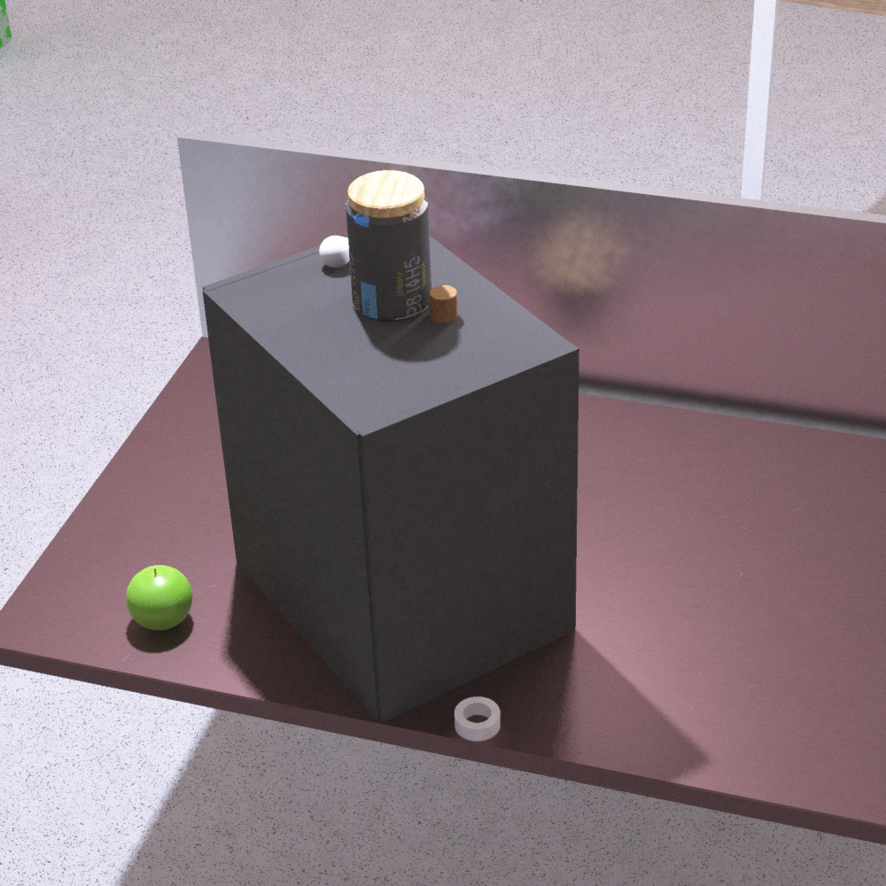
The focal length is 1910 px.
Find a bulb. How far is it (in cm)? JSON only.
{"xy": [335, 252], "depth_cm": 217.4}
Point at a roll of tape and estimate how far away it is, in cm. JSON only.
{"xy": [477, 709], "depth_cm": 217.5}
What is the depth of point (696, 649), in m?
2.256
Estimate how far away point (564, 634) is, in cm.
228.3
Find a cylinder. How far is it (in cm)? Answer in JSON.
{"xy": [443, 304], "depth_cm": 208.2}
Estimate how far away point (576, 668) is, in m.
2.237
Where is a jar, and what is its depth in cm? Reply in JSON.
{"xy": [389, 245], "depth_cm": 204.0}
